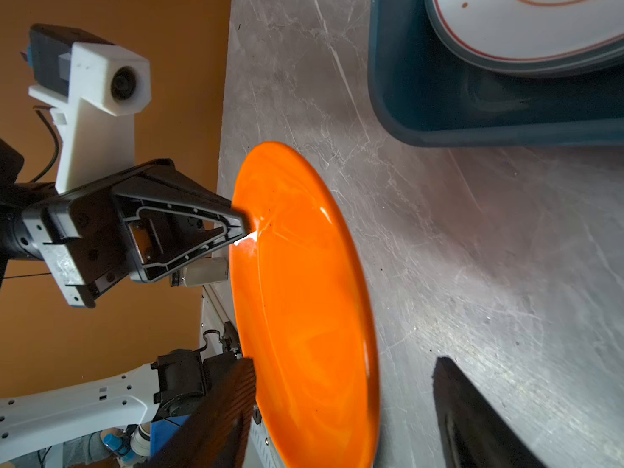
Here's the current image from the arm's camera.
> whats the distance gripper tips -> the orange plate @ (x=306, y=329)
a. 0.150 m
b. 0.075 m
b.
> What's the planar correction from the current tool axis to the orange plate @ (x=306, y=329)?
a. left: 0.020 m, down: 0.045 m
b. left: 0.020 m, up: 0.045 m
a.
